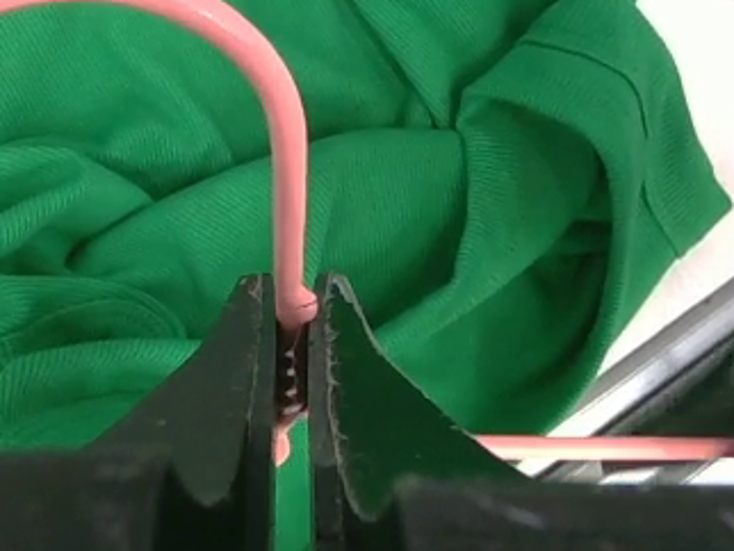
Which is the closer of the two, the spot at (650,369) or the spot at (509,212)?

spot at (509,212)

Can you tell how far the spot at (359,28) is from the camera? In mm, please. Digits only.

261

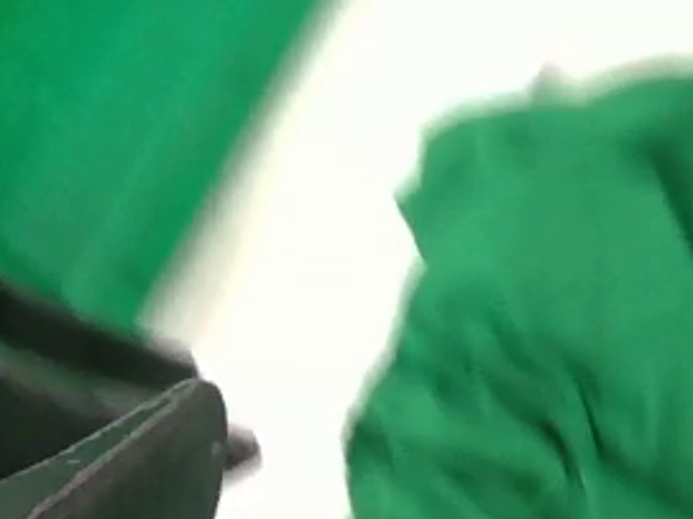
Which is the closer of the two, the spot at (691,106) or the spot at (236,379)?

spot at (691,106)

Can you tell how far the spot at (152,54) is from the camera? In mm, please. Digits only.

638

